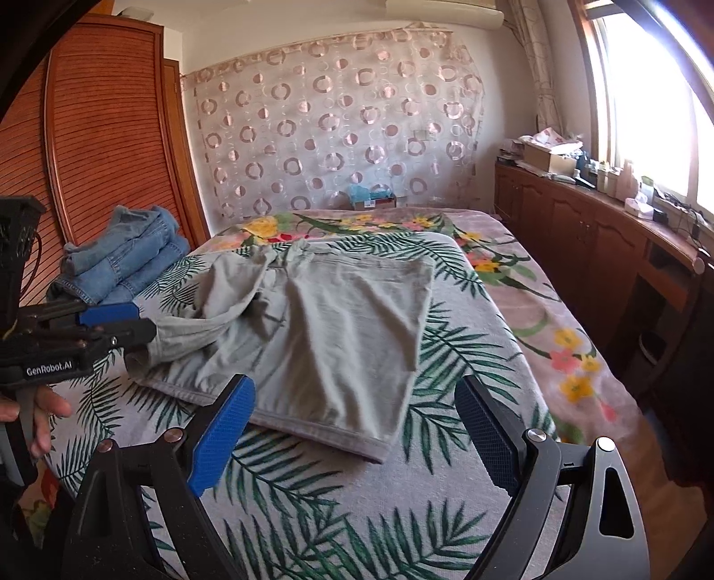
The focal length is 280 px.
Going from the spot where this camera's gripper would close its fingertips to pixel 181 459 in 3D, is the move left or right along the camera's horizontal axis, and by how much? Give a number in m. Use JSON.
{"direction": "left", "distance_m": 0.054}

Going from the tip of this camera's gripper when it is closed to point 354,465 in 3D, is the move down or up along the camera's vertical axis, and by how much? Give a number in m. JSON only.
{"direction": "down", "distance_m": 0.061}

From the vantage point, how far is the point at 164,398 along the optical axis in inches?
7.61

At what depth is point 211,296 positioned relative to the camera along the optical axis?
271 mm

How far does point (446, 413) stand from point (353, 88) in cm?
211.4

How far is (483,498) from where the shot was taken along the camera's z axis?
0.378 ft

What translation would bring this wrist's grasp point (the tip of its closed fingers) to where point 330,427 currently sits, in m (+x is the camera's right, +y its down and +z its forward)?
(-0.017, 0.039, 0.029)

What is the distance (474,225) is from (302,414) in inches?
48.27

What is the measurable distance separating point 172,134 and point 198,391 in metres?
1.474

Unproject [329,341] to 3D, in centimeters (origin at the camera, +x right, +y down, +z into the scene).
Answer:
(-2.2, 3.0, 22.4)

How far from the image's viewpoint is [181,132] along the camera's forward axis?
1.567 metres

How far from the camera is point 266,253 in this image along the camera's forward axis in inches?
14.64

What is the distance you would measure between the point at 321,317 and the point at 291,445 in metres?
0.122

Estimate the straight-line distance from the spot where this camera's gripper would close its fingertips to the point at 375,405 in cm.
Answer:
5.4

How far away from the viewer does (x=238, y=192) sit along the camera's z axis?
78.23 inches

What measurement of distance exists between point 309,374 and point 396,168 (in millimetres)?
2006

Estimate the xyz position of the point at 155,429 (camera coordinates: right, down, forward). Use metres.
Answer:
(-0.165, 0.103, 0.165)

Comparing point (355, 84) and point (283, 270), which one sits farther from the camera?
point (355, 84)

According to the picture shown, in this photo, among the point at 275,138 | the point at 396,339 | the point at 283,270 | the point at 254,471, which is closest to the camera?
the point at 254,471

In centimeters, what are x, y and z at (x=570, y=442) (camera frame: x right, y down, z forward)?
(38.5, 24.8, 33.2)

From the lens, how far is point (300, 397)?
0.599 feet

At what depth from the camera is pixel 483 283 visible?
0.778 m

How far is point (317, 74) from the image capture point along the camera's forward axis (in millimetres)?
1464

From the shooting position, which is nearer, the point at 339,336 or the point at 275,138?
the point at 339,336

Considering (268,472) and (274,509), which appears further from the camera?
(268,472)

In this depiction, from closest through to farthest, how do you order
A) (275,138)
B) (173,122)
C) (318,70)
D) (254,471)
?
1. (254,471)
2. (173,122)
3. (318,70)
4. (275,138)

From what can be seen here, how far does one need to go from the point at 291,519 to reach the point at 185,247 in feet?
1.810
